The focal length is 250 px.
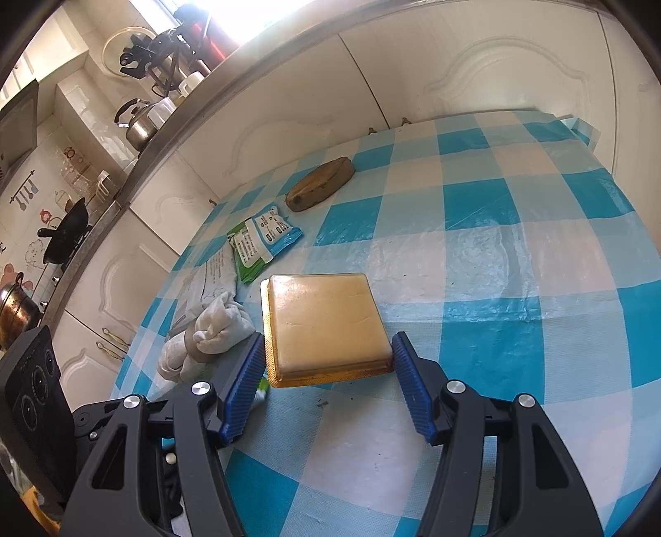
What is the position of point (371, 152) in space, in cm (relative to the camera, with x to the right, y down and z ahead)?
(4.9, -15.2, 29.0)

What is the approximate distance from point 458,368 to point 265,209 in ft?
0.950

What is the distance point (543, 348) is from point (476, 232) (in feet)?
0.287

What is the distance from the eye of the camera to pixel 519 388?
0.083m

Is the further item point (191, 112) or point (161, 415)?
point (191, 112)

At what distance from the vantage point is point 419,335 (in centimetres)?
12.7

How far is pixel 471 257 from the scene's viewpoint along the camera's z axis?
13.9 centimetres

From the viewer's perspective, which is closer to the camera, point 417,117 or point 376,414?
point 376,414

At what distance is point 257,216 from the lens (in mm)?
312

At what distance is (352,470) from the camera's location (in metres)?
0.096

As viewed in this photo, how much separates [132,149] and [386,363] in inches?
52.83

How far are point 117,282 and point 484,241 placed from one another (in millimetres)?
921

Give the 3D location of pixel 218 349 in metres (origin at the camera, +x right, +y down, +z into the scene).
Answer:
(-0.081, 0.054, 0.164)

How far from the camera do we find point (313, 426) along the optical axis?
12.0cm

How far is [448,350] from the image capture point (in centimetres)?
11.4

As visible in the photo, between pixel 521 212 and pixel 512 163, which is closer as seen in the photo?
pixel 521 212

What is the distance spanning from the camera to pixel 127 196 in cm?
56.4

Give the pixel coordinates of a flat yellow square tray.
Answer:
(326,322)
